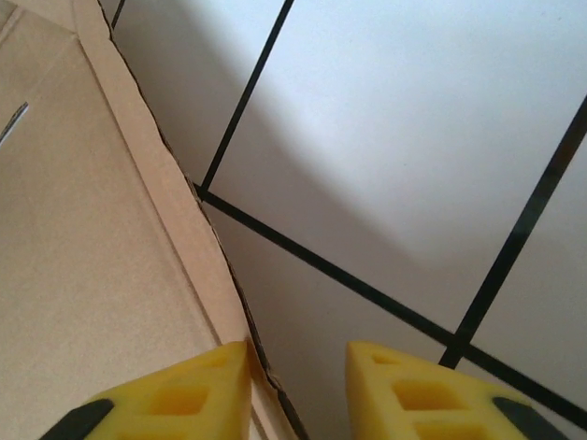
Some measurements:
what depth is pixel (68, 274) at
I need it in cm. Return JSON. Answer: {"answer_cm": 17.3}
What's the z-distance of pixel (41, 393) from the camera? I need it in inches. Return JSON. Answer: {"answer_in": 6.7}
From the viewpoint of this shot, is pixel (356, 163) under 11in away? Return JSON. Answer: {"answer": true}
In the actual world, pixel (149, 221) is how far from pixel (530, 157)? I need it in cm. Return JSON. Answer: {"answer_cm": 13.2}
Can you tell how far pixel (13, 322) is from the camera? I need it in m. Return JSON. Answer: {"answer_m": 0.191}
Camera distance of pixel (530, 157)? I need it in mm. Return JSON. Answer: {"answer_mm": 92}
